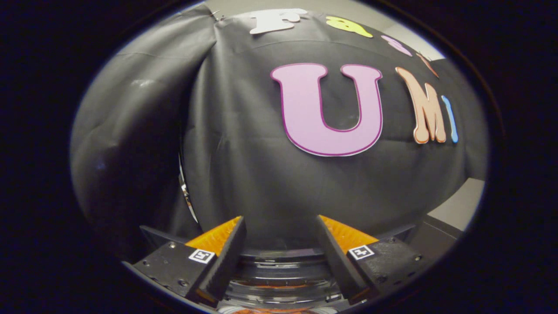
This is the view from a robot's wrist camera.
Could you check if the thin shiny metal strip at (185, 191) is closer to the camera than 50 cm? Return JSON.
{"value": true}
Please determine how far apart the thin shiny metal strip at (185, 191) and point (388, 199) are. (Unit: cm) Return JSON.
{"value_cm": 57.6}
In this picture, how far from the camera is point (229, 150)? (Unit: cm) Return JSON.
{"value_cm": 34.5}
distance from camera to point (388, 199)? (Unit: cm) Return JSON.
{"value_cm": 32.6}
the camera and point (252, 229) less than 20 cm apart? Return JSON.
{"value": false}
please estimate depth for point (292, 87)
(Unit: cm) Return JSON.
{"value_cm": 31.8}
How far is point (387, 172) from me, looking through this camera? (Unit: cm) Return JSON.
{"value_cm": 31.9}
